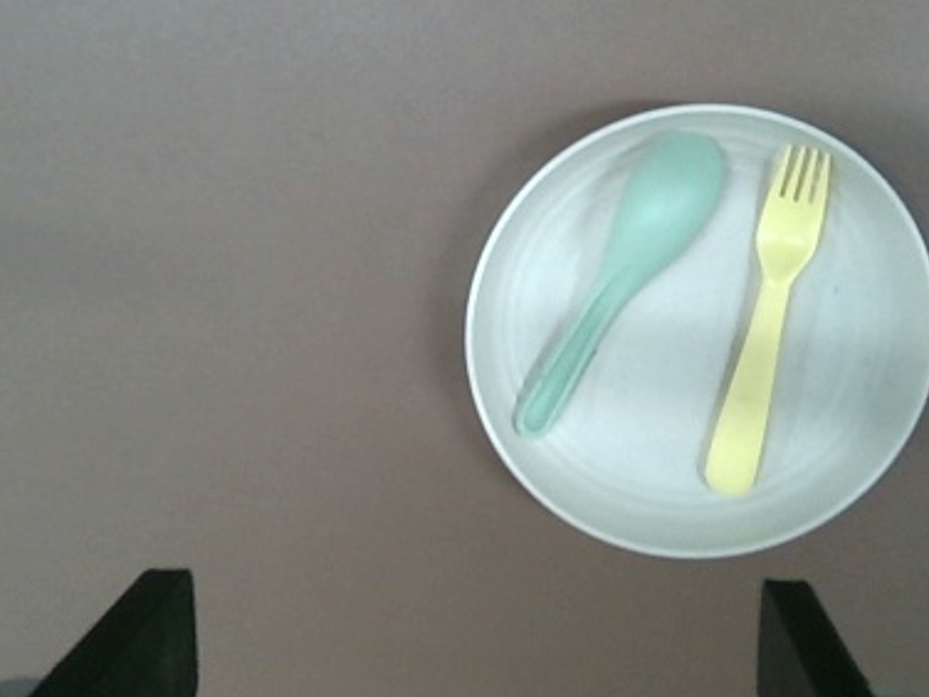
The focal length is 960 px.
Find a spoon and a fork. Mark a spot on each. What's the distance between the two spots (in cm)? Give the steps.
Spoon: pixel (618, 273), depth ≈ 40.5 cm
Fork: pixel (767, 337), depth ≈ 41.7 cm
Difference across the image ≈ 7.1 cm
Depth difference = 41.7 − 40.5 = 1.2 cm
Distance = √(difference across the image² + depth difference²) = √(7.1² + 1.2²) = 7.2 cm
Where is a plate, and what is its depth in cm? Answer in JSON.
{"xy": [705, 495], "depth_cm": 44.0}
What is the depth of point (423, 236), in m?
0.42
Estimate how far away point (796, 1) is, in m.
0.40
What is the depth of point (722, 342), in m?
0.43
